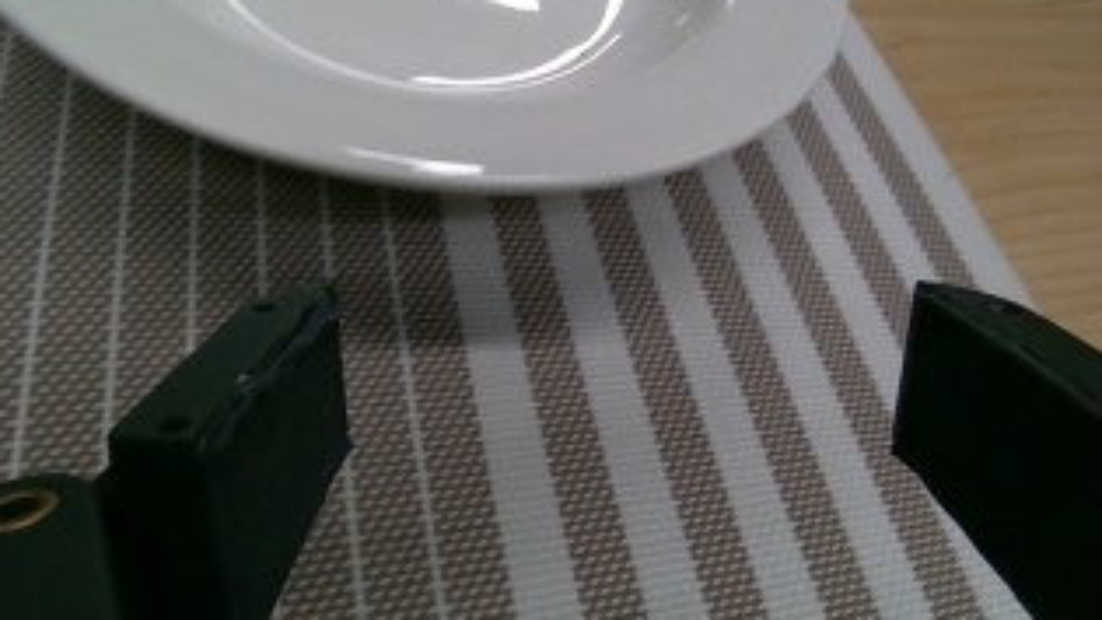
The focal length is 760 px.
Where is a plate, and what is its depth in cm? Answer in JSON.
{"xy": [488, 29], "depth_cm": 20.1}
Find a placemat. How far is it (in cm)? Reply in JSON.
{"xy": [624, 523], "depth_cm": 14.1}
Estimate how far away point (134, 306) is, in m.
0.141
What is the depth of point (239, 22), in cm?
17.9
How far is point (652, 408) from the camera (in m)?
0.155
